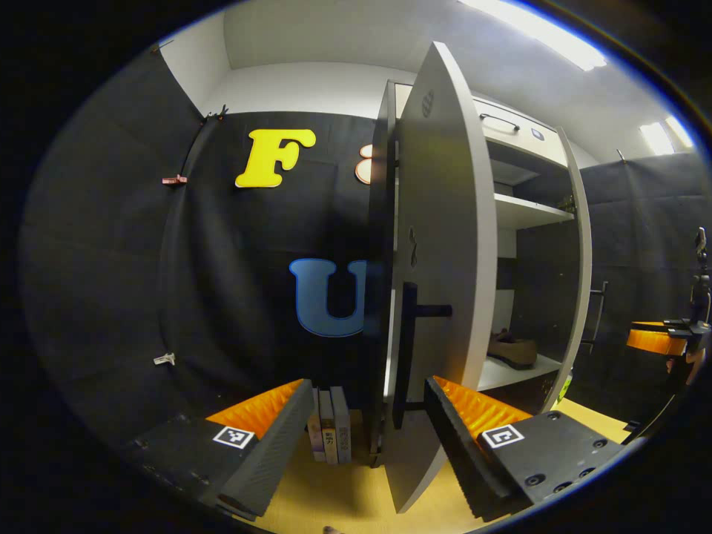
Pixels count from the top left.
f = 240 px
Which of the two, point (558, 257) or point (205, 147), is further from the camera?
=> point (205, 147)
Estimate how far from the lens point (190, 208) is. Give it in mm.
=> 704 millimeters
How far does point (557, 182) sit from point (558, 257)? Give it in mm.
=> 257 millimeters
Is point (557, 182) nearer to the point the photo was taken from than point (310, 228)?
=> yes
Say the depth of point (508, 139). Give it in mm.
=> 405 millimeters
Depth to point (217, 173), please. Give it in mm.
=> 733 millimeters
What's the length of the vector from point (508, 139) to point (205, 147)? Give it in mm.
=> 1049 millimeters
